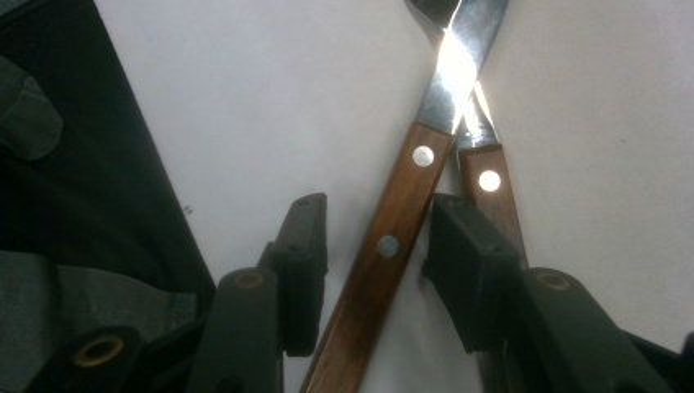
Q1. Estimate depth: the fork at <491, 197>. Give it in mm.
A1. 106

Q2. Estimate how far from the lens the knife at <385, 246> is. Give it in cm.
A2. 10.6

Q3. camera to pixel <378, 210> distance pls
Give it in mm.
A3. 108

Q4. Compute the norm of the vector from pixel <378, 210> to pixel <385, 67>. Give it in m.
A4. 0.048

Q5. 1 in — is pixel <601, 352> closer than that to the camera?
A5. No

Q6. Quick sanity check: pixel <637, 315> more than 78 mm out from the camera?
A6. Yes

